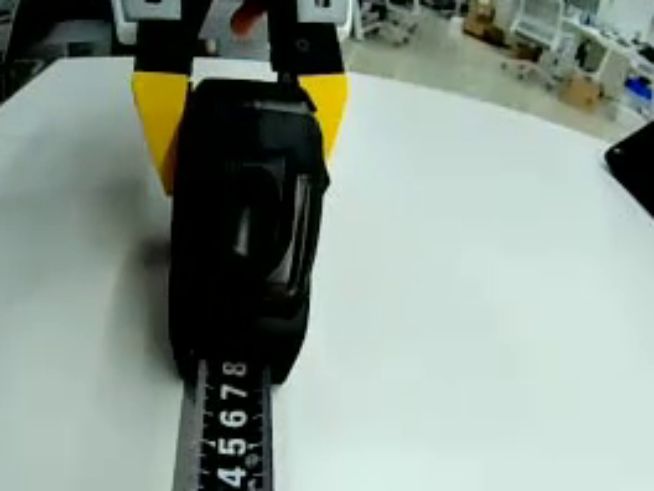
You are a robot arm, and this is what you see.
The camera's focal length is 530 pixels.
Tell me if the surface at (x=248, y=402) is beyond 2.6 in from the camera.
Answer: Yes.
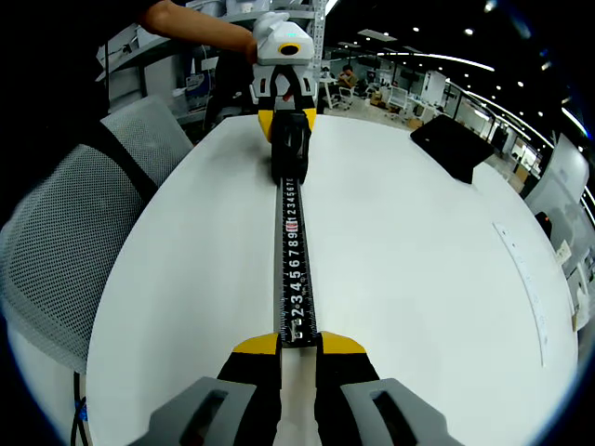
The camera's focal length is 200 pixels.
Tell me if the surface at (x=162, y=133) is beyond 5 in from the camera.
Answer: Yes.
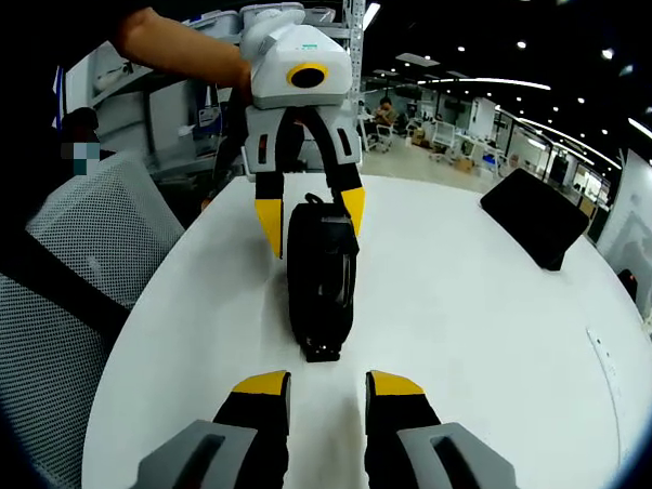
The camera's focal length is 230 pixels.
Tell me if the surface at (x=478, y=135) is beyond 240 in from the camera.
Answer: No.
